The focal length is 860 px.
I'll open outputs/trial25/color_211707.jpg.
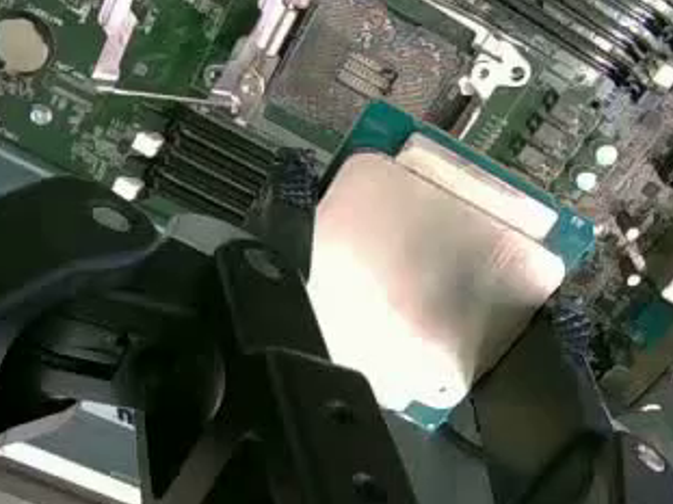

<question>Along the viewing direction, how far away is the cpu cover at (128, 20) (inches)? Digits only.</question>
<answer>10.4</answer>
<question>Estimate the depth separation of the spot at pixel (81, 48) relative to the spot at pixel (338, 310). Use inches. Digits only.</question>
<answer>6.6</answer>
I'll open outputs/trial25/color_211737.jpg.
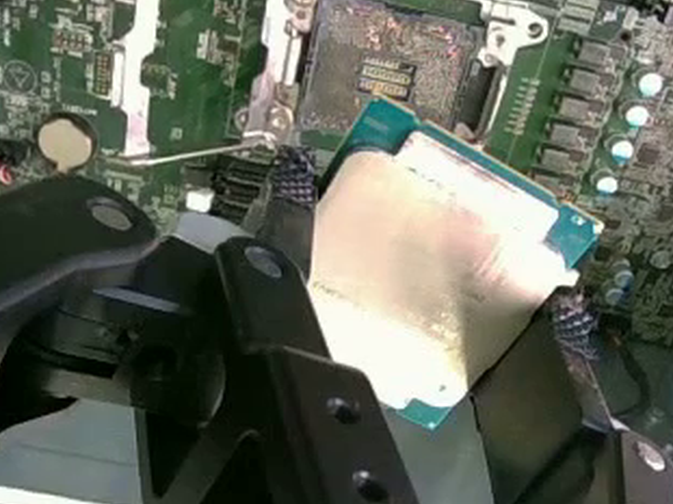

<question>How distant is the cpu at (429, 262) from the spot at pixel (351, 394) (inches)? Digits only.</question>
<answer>2.2</answer>
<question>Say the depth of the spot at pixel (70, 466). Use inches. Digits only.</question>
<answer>9.3</answer>
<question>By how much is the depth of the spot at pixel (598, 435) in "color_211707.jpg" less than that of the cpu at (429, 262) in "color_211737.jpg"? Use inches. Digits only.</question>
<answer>0.8</answer>
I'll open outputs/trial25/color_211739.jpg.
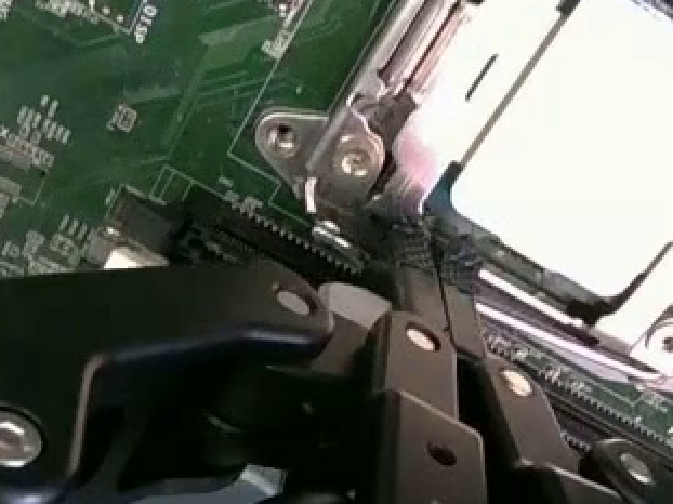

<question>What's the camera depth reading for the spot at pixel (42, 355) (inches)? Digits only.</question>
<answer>3.2</answer>
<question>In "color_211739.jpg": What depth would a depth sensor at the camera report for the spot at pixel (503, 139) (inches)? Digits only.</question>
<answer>5.7</answer>
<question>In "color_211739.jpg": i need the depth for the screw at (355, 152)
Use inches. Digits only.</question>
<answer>5.8</answer>
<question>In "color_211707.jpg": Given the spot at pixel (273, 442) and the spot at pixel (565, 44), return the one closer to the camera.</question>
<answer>spot at pixel (273, 442)</answer>
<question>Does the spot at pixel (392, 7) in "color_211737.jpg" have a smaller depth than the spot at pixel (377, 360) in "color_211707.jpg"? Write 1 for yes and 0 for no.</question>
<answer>0</answer>
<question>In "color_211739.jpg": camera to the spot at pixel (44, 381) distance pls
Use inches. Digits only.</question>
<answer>3.1</answer>
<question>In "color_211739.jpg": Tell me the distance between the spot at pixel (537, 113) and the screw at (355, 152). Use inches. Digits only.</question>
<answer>1.2</answer>
